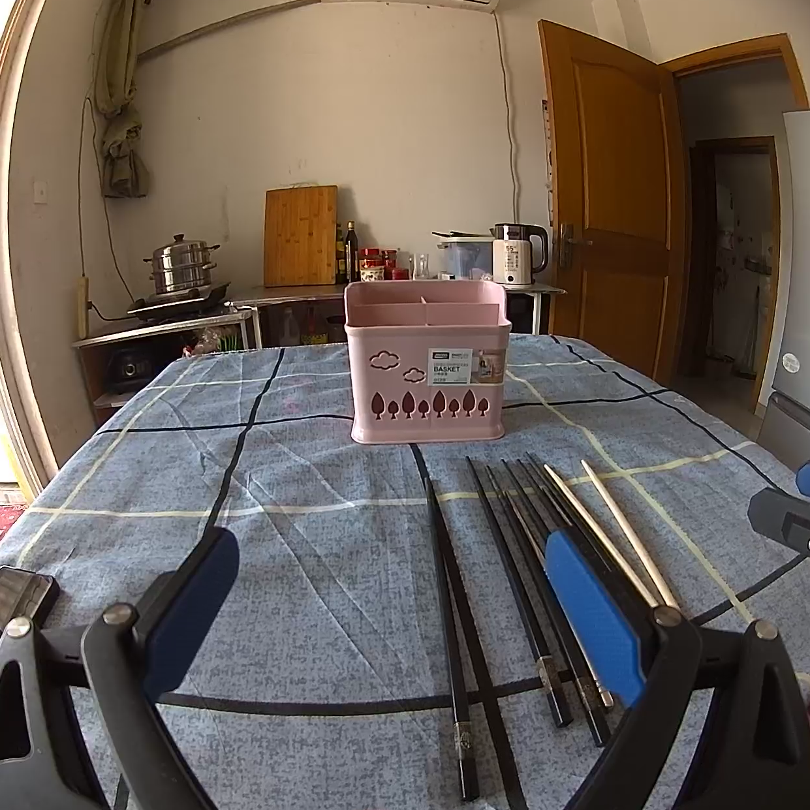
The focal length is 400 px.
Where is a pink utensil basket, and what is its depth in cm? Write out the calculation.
Location: (426, 344)
Opposite edges: (350, 363), (504, 359)
Span in the image = √((504 − 350)² + (363 − 359)²) = 154 px
Real span ≈ 13.8 cm
Distance from the camera = focal length × real span / span in the image = 400 × 13.8 / 154 = 35.8 cm
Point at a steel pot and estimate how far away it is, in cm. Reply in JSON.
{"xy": [183, 265], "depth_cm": 126.7}
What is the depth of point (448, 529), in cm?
26.1
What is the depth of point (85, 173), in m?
1.01
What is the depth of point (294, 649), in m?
0.17
